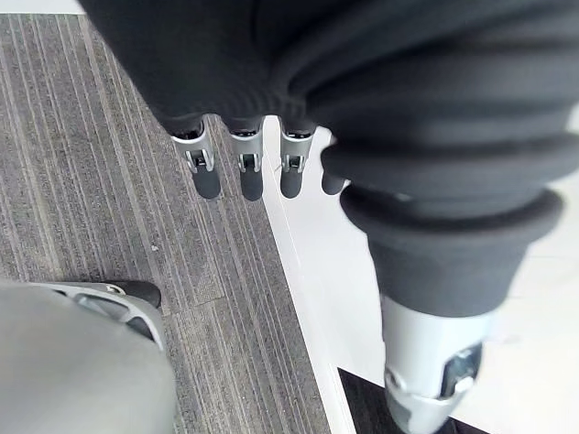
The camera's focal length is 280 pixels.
Going by depth from the camera, is the spot at pixel [18, 329] the nearer one relative to the spot at pixel [127, 91]? (Y/N)
Y
Let me know the depth of the spot at pixel [486, 142].
Roughly 4.4 cm
The spot at pixel [37, 19] vs the spot at pixel [442, 77]: how much deeper into the scene is the first?
Roughly 48.8 cm
Range to the spot at pixel [317, 256]?
Roughly 49.6 cm
What's the camera's distance to the spot at pixel [336, 361]?
Roughly 53.7 cm
What is the Euclidean distance between the spot at pixel [336, 361] and the spot at pixel [127, 91]?
Roughly 68.2 cm
